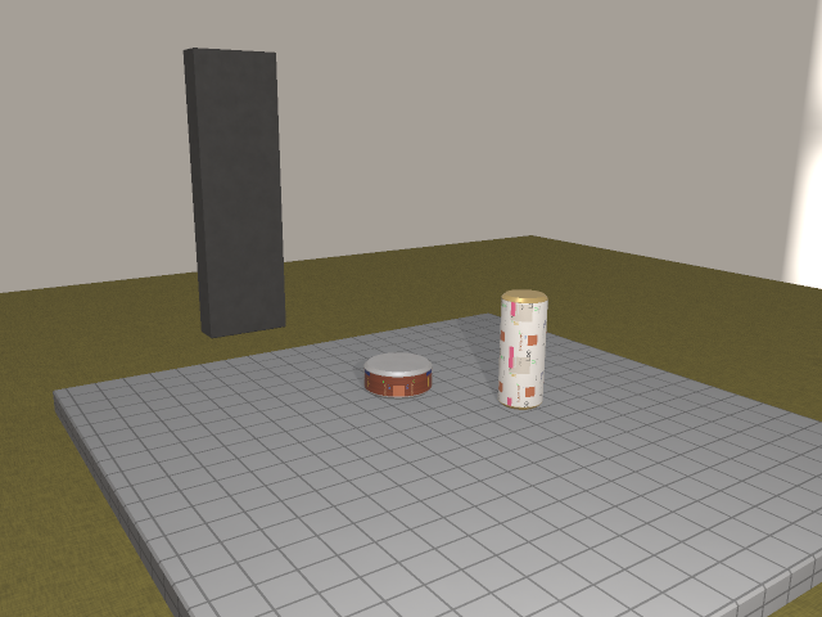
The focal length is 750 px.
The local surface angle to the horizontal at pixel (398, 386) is 90 degrees.
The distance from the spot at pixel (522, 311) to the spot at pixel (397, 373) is 6.6 inches.
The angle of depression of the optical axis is 14 degrees.
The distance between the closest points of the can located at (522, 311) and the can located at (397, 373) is 3.4 inches.
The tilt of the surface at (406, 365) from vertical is 89 degrees.
